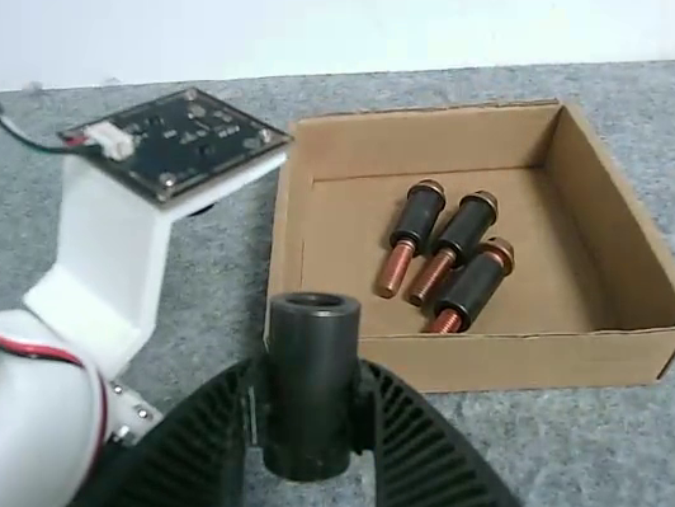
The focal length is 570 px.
distance camera the smooth matt black sleeve at column 315, row 339
(a) 221 mm (b) 448 mm (c) 907 mm (d) 109 mm
d
Figure out whether pixel column 330, row 236 or the matt brown cardboard box at column 491, row 355 is nearer the camera.
(a) the matt brown cardboard box at column 491, row 355 (b) pixel column 330, row 236
a
Compute the depth of pixel column 1, row 187 in camera coordinates.
(a) 1136 mm (b) 642 mm (c) 2009 mm (d) 363 mm
d
Quick one: pixel column 579, row 397 or pixel column 306, row 19, which is farther out from the camera?
(a) pixel column 579, row 397 (b) pixel column 306, row 19
b
In terms of distance to the camera, which is greater: pixel column 28, row 130 or pixel column 652, row 352?
(a) pixel column 652, row 352 (b) pixel column 28, row 130
b
Tell me how far it is between the matt brown cardboard box at column 491, row 355 and the smooth matt black sleeve at column 315, row 339.
(a) 122 mm (b) 78 mm
a
Estimate depth: pixel column 192, row 250.
(a) 307 mm (b) 192 mm (c) 120 mm (d) 492 mm
a
